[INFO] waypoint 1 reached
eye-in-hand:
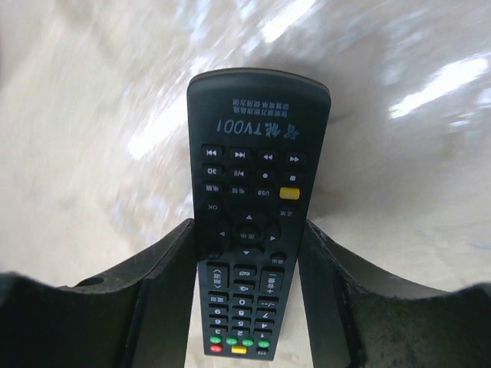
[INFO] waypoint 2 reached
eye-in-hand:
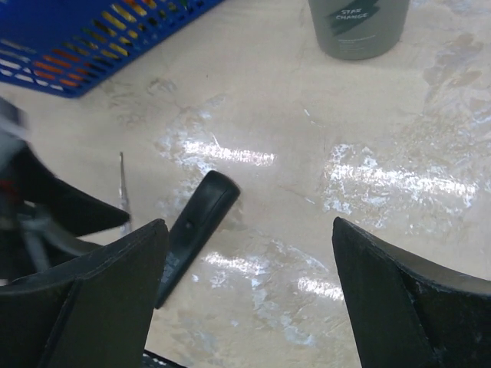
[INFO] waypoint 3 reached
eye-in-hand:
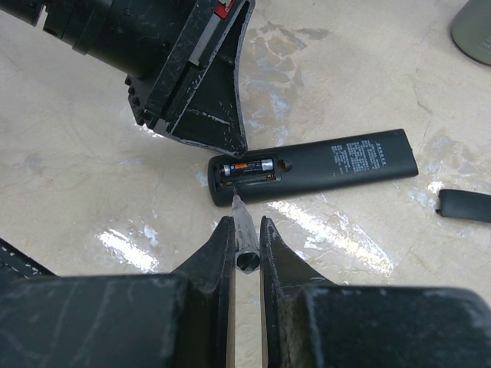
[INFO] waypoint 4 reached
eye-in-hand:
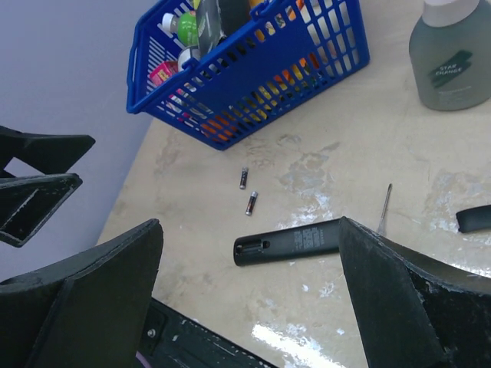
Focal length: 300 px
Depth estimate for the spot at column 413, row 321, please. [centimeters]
about 8.0 cm

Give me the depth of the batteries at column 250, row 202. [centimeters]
about 52.4 cm

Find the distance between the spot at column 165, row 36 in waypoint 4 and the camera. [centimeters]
about 63.6 cm

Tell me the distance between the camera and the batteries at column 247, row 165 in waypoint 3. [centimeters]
about 26.3 cm

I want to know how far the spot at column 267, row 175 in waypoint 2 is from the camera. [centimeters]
about 34.7 cm

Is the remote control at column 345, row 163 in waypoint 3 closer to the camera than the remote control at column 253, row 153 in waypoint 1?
no

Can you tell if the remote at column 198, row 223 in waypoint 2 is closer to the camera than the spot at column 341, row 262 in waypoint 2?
no

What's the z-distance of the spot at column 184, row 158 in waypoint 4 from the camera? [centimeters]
about 69.5 cm

